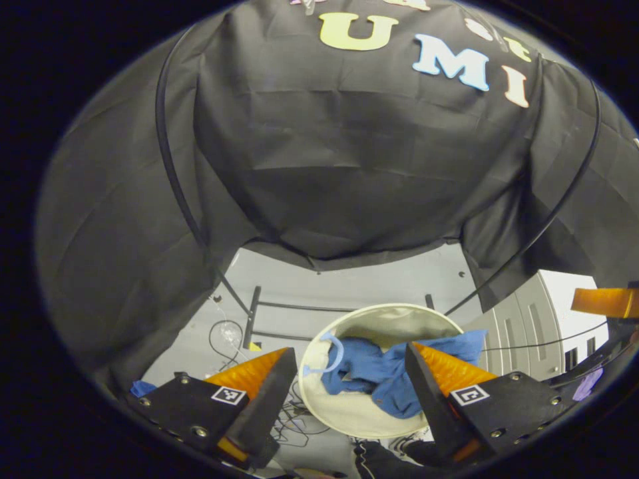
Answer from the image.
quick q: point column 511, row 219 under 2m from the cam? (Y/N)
Y
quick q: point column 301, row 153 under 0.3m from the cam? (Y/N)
N
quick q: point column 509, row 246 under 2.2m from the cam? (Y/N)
Y
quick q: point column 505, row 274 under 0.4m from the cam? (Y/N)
N
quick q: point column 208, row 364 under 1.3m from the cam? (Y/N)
Y
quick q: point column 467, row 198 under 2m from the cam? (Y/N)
Y
